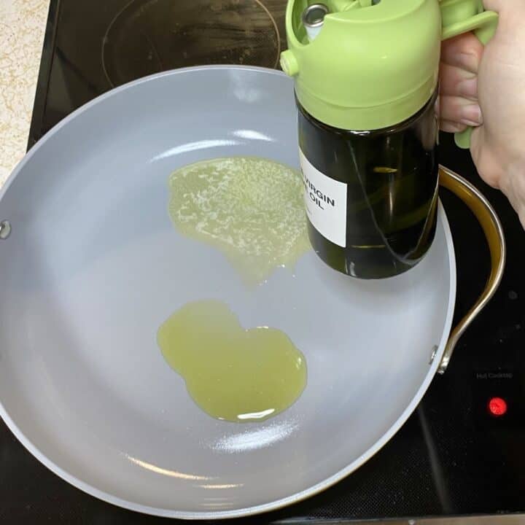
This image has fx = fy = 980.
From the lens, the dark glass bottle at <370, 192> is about 21 inches away.
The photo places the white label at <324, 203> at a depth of 21 inches.
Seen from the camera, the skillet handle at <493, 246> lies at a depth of 24 inches.
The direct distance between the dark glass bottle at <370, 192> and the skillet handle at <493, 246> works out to 5 inches.
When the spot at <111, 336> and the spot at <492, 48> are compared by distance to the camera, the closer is the spot at <492, 48>.
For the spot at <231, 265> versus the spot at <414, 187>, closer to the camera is the spot at <414, 187>.
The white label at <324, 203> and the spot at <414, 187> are 2 inches apart.
